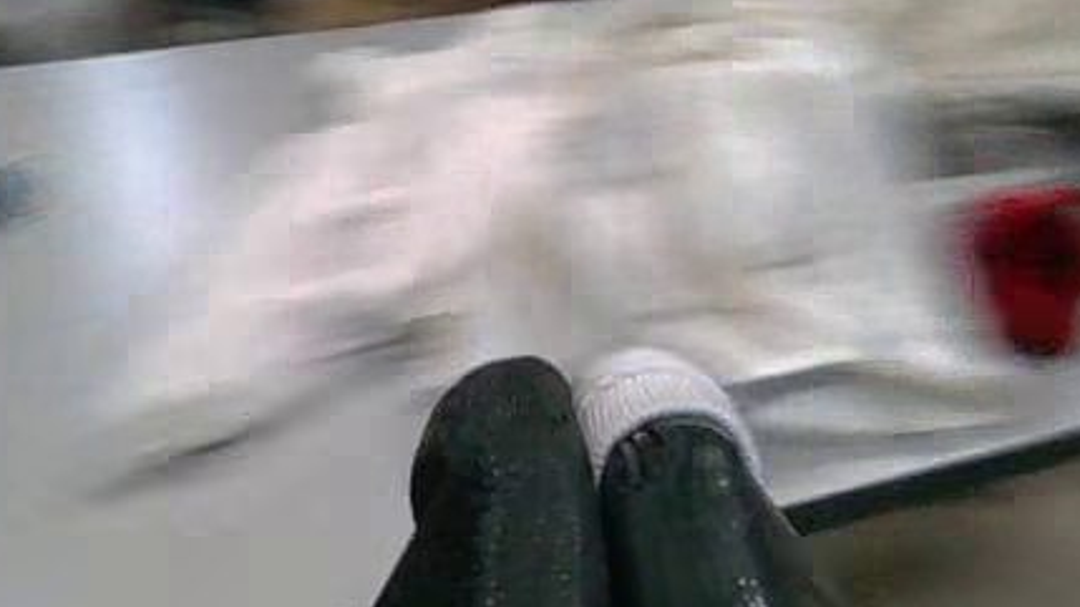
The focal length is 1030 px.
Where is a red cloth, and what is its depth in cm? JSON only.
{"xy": [1040, 248], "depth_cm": 39.6}
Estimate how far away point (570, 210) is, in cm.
38.8
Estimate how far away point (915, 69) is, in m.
0.518
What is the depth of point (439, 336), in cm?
39.3
